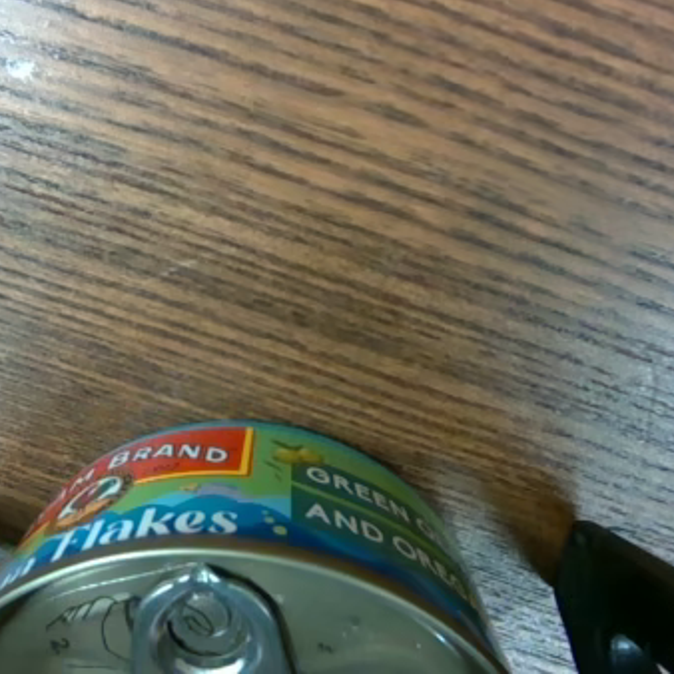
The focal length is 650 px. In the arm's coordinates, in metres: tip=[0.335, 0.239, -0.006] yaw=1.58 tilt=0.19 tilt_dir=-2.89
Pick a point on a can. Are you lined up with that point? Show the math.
Can: pixel (234, 553)
Going straight down, the gripper lands at: (246, 550)
Error right in the image ~ 0.000 m
Error up in the image ~ 0.016 m
Image right, in the arm's axes = (cos(yaw), sin(yaw)) = (cos(1.58), sin(1.58)) = (-0.009, 1.000)
Image up, in the arm's axes = (-sin(yaw), cos(yaw)) = (-1.000, -0.009)
Move = error right * image right + error up * image up = 0.000 * (-0.009, 1.000) + 0.016 * (-1.000, -0.009) = (-0.016, 0.000) m
Goal = tip + move = (0.335, 0.239) + (-0.016, 0.000) = (0.319, 0.239) m
Distance to move = sqrt((-0.016)**2 + 0.000**2) = 0.016 m
Lined up (within 0.02 m)? 0.016 < 0.02, so yes
